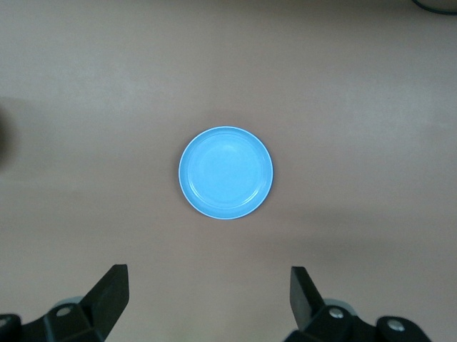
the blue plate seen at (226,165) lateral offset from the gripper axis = Right 0.2 inches
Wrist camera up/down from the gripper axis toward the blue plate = Up
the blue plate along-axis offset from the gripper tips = 17.4 inches
